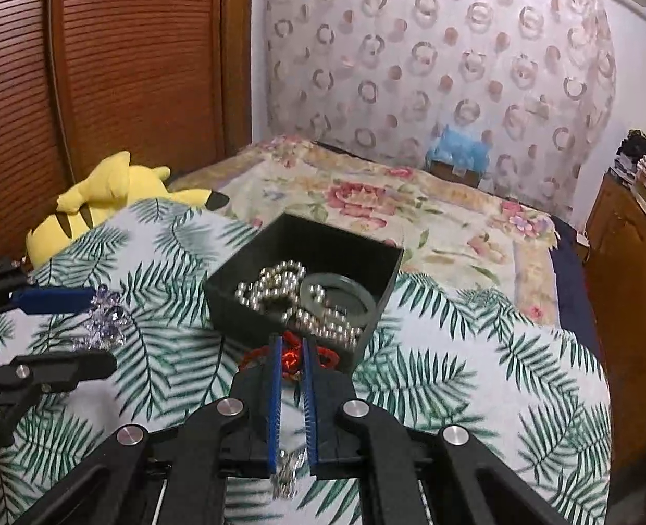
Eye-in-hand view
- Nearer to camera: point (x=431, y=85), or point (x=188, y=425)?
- Point (x=431, y=85) and point (x=188, y=425) differ in depth, and the closer of them is point (x=188, y=425).
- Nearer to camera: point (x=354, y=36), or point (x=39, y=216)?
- Point (x=354, y=36) and point (x=39, y=216) differ in depth, and the closer of them is point (x=39, y=216).
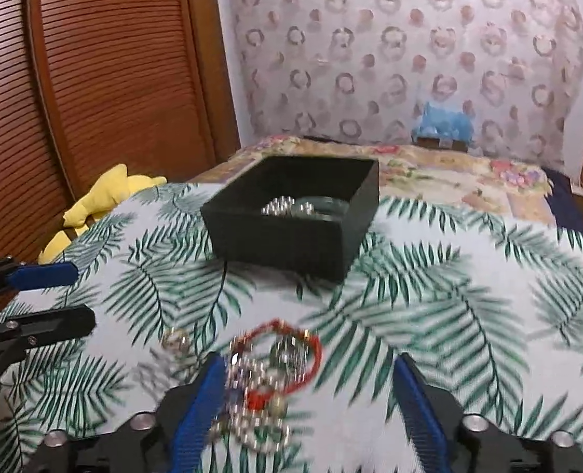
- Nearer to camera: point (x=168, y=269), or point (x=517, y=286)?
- Point (x=168, y=269) and point (x=517, y=286) differ in depth, and the closer of them is point (x=517, y=286).
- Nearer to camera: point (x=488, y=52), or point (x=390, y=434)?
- Point (x=488, y=52) and point (x=390, y=434) differ in depth, and the closer of them is point (x=390, y=434).
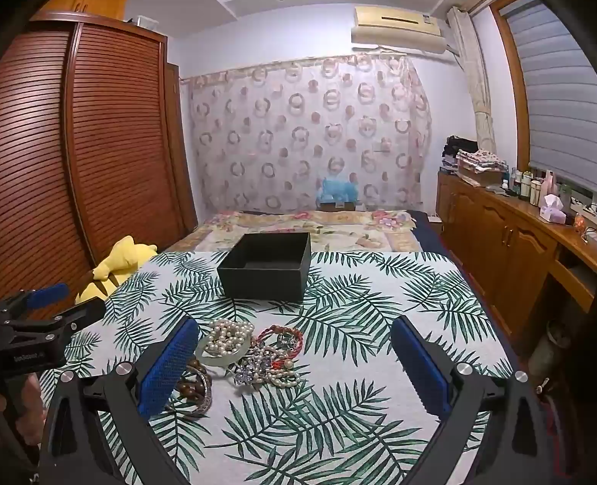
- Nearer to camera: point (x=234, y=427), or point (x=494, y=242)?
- Point (x=234, y=427) and point (x=494, y=242) differ in depth, and the closer of them is point (x=234, y=427).
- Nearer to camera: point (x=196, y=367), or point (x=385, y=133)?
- Point (x=196, y=367) and point (x=385, y=133) differ in depth, and the closer of them is point (x=196, y=367).
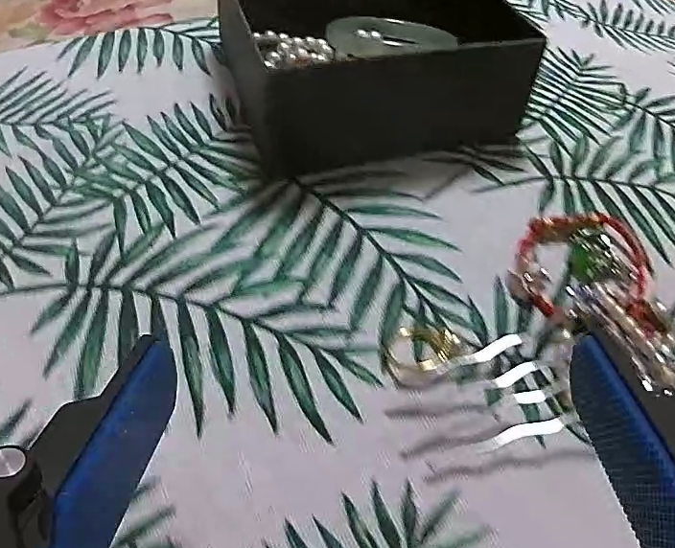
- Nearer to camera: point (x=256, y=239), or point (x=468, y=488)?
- Point (x=256, y=239) and point (x=468, y=488) differ in depth, and the closer of them is point (x=468, y=488).
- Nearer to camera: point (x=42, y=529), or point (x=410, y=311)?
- Point (x=42, y=529) and point (x=410, y=311) differ in depth, and the closer of them is point (x=42, y=529).
